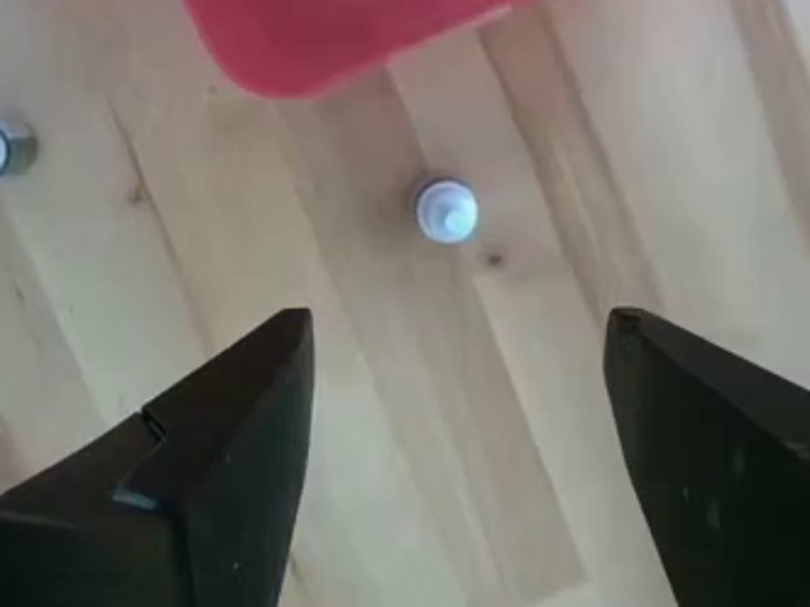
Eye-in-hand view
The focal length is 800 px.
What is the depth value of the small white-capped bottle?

22.8 cm

